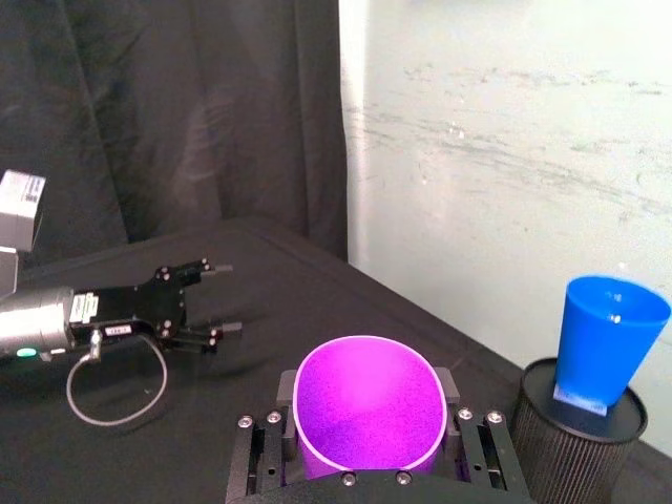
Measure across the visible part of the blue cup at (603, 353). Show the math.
Physical size: about 9.2 cm
Opposite edges: (591, 400), (624, 281)
Size in the image = sqrt((624 - 591)^2 + (400 - 281)^2) = 123 px
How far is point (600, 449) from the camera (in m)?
0.276
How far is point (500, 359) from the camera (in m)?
0.484
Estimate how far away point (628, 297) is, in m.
0.305
